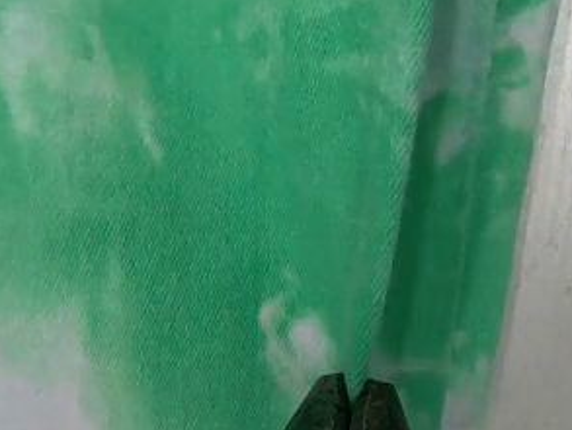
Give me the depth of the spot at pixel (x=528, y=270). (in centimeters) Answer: 15.6 cm
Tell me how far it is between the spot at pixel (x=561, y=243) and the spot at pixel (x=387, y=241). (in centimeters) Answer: 3.9 cm
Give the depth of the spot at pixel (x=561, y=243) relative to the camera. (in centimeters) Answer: 15.5 cm
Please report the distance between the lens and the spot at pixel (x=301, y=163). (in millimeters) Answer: 148 mm
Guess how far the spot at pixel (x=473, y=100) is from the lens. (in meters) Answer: 0.148 m
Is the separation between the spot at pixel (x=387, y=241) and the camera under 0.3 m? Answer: Yes
